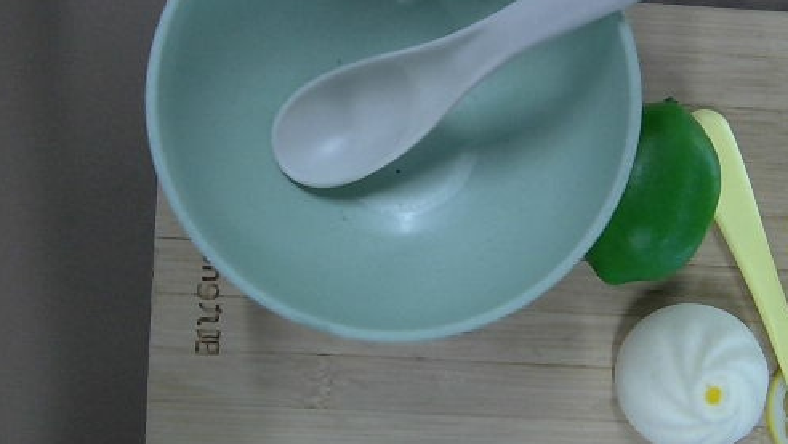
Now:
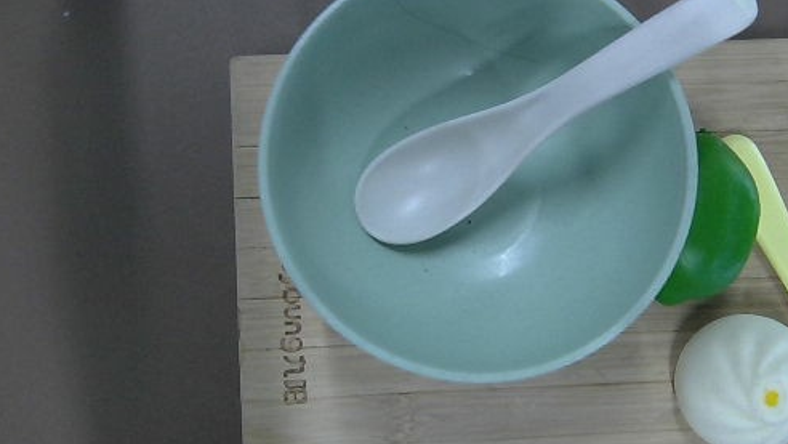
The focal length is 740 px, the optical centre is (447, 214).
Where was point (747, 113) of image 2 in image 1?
[722, 87]
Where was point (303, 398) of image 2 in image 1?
[216, 349]
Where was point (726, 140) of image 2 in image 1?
[694, 113]
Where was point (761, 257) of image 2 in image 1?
[722, 244]
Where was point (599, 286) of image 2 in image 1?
[524, 248]
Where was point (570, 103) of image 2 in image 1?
[508, 41]
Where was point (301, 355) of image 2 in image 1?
[218, 303]
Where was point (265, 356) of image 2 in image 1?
[178, 301]
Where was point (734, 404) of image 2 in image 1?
[673, 397]
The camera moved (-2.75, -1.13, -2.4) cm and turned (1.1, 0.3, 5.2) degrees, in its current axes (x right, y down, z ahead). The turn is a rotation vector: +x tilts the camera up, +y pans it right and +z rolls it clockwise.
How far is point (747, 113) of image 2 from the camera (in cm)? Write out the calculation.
Same point in image 1: (722, 87)
Lens distortion: small
Without the rotation = (722, 87) rotated by (-1.1, -0.3, -5.2) degrees = (705, 78)
Parallax in x = 705 - 747 = -42 px
Pixels from centre = 705 - 447 = 258 px
Depth = (focal length * move right - pixels from centre * move ahead) / parallax = (740 * (-2.75) - 258 * (-2.4)) / (-42) = (-2035 - (-619.2)) / (-42) = -1415.8 / (-42) = 33.7 cm
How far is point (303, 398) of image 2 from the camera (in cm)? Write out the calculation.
Same point in image 1: (216, 349)
Lens distortion: small
Without the rotation = (216, 349) rotated by (-1.1, -0.3, -5.2) degrees = (225, 385)
Parallax in x = 225 - 303 = -78 px
Pixels from centre = 225 - 447 = -222 px
Depth = (focal length * move right - pixels from centre * move ahead) / parallax = (740 * (-2.75) - (-222) * (-2.4)) / (-78) = (-2035 - 532.8) / (-78) = -2567.8 / (-78) = 32.9 cm
